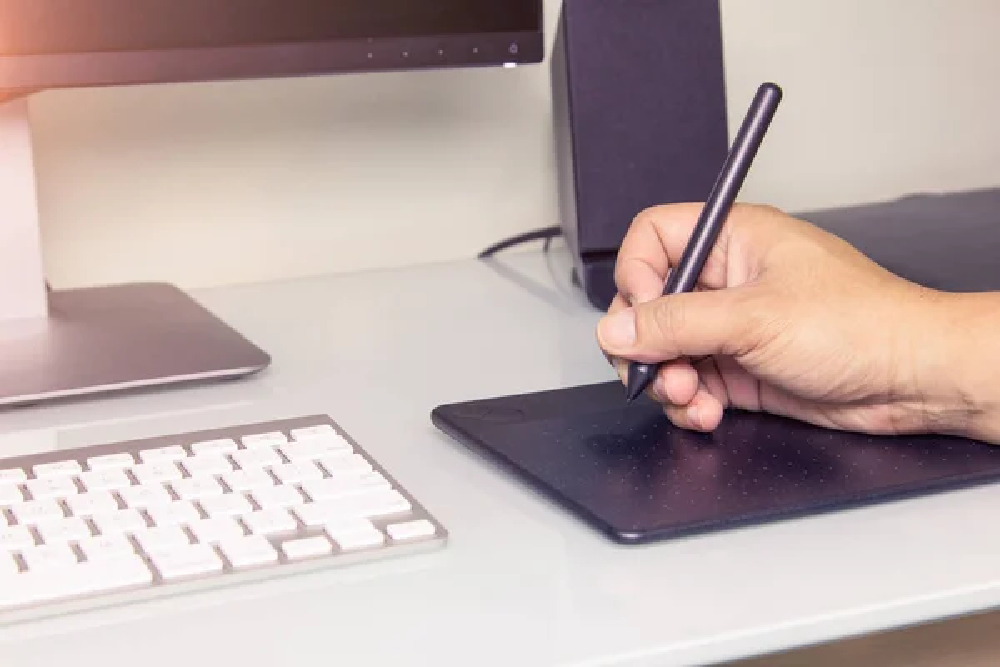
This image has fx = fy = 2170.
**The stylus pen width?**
9 millimeters.

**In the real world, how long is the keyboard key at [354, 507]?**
39 millimeters.

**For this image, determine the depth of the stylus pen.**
875 millimeters.

